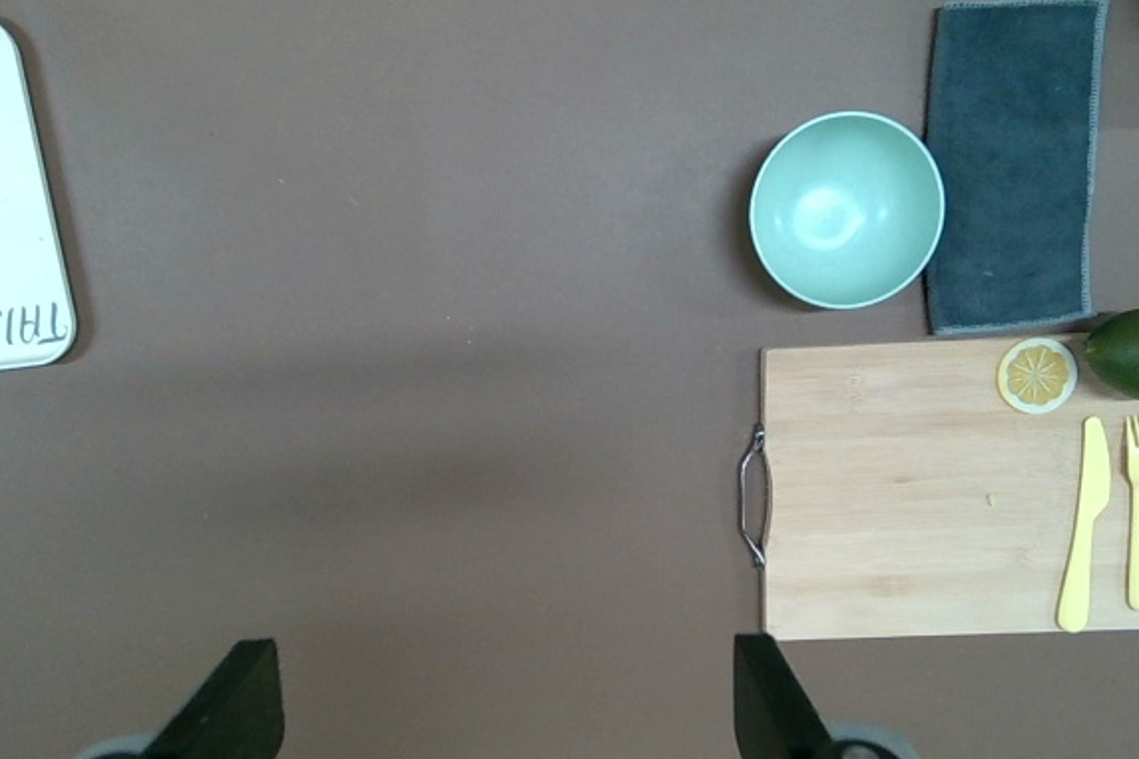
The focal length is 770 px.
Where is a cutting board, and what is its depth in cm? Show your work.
Position in the image: (924, 499)
Opposite edges: (972, 340), (981, 633)
Apparent size = sqrt((981 - 972)^2 + (633 - 340)^2) = 293 px
Actual size ≈ 23.5 cm
Distance = focal length * actual size / apparent size = 770 * 23.5 / 293 = 61.8 cm
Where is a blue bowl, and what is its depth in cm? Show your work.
Position in the image: (849, 194)
Opposite edges: (802, 299), (891, 121)
Apparent size = sqrt((891 - 802)^2 + (299 - 121)^2) = 199 px
Actual size ≈ 13.4 cm
Distance = focal length * actual size / apparent size = 770 * 13.4 / 199 = 51.8 cm
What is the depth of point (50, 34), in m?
0.568
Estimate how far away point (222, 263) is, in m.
0.590
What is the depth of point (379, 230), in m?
0.584
